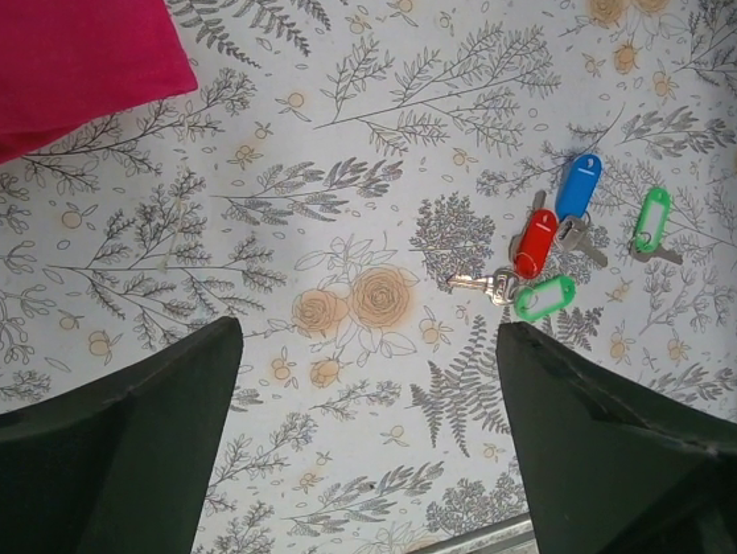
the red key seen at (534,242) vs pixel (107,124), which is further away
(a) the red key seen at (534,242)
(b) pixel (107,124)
(a)

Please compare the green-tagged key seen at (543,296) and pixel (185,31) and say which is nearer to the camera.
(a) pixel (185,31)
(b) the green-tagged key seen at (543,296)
(a)

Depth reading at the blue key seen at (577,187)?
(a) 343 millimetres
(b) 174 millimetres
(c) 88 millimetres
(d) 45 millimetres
(a)

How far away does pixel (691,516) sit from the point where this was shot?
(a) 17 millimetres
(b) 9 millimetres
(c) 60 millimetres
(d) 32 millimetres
(c)

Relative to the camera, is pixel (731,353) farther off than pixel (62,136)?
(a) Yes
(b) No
(a)

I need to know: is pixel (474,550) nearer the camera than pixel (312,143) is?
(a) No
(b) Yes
(a)

